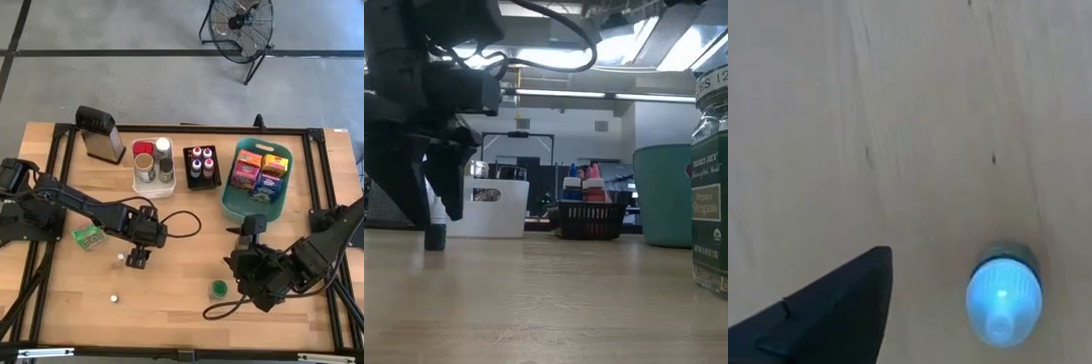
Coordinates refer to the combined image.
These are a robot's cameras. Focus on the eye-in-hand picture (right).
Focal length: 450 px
Question: What's the depth of the spot at pixel 765,25 in this frame?
A. 26 inches
B. 12 inches
C. 54 inches
D. 6 inches
Answer: D

Question: Can you measure the spot at pixel 882,241 to the white cap at 1003,302? No need to be exact.
Answer: 2 inches

Question: Depth estimate for the white cap at 1003,302, please. No need to be exact.
Answer: 4 inches

Question: I want to know how far the spot at pixel 1058,254 is from the camera.
A. 2 inches
B. 3 inches
C. 5 inches
D. 1 inch
Answer: C

Question: Estimate depth: the spot at pixel 882,241.
A. 5 inches
B. 10 inches
C. 20 inches
D. 37 inches
Answer: A

Question: Estimate how far from the lens the spot at pixel 895,326 is.
A. 10 inches
B. 32 inches
C. 5 inches
D. 18 inches
Answer: C

